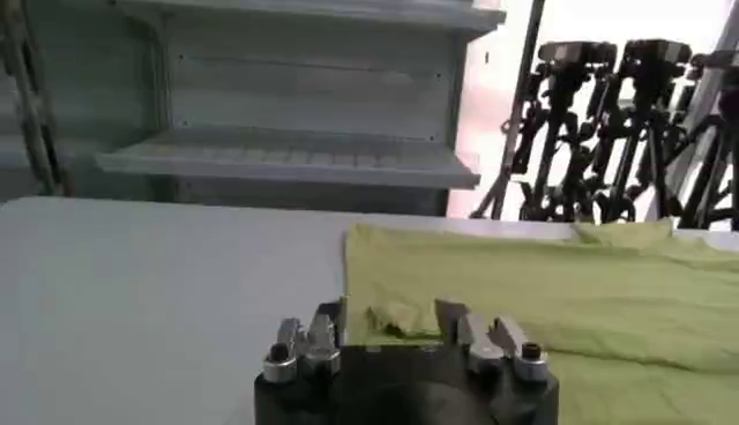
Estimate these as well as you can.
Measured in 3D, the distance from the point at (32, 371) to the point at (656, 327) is 44 cm.
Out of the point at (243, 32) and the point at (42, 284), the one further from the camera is the point at (243, 32).
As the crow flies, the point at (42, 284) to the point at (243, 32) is 101 cm.
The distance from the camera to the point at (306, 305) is 31 cm.
